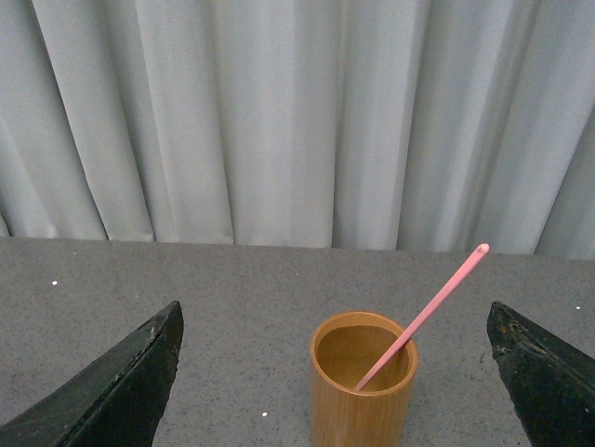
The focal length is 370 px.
### What is the true 3D distance from pixel column 6, row 248 to the chopstick at column 433, row 303? Roughly is fine.
Roughly 70 centimetres.

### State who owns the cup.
I can't tell who owns the cup from the photo.

### How much distance separates the camera from pixel column 62, row 236? Roughly is fine.
The camera is 66 centimetres from pixel column 62, row 236.

### quick q: the chopstick at column 433, row 303 farther from cam than pixel column 366, row 364? (yes/no)
no

### Roughly how far is pixel column 421, row 262 from pixel column 461, row 224 in the actual scene? Roughly is fine.
About 11 centimetres.

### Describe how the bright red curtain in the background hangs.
The curtain is pale grey rather than bright red, and it hangs in vertical folds.

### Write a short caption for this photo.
Pink stick in a brown cup

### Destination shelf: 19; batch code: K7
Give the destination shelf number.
19

